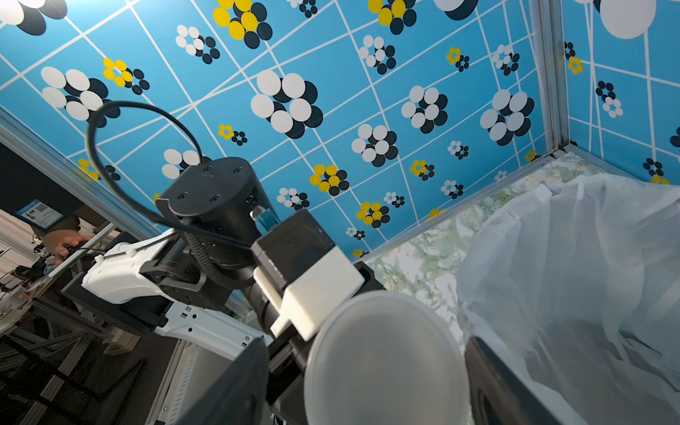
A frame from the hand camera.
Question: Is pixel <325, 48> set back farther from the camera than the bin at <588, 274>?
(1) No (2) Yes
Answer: 2

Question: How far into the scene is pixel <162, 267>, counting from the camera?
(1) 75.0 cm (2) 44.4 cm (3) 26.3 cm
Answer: 3

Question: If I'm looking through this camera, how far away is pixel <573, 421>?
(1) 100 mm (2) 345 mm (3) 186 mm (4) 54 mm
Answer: 3

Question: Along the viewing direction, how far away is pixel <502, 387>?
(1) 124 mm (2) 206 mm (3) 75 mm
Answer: 3

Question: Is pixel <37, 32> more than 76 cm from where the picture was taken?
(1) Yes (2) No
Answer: 2

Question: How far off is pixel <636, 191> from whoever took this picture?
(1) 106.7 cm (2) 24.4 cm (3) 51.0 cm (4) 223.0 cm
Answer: 2

